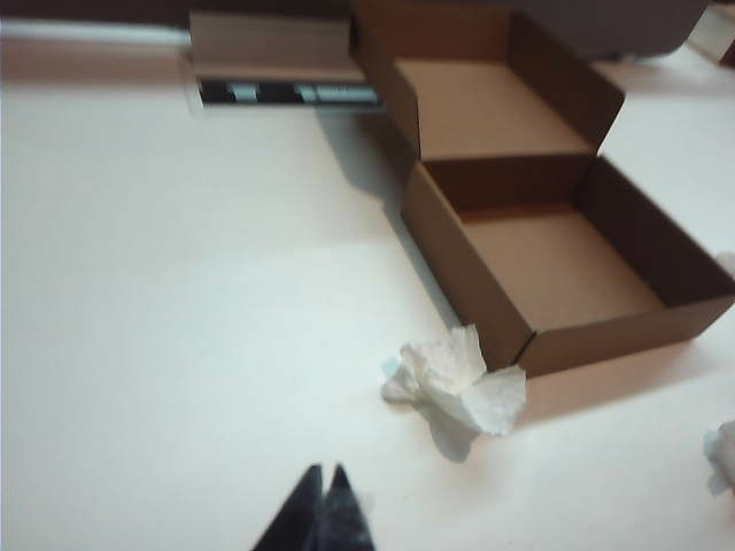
[INFO] range to point (x=17, y=241): 36cm.
[INFO] farther one between point (x=621, y=206) and point (x=683, y=153): Point (x=683, y=153).
[INFO] point (x=713, y=367) distance from lens: 42cm.
